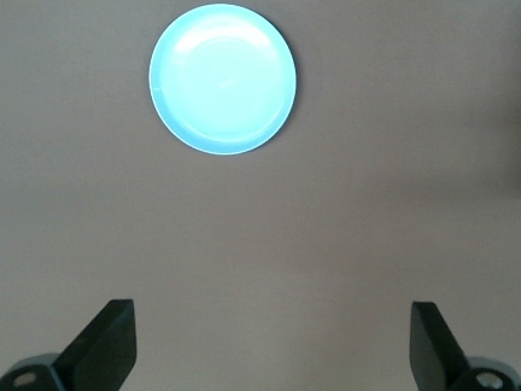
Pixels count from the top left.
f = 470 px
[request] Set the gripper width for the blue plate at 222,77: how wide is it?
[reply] 0.186 m
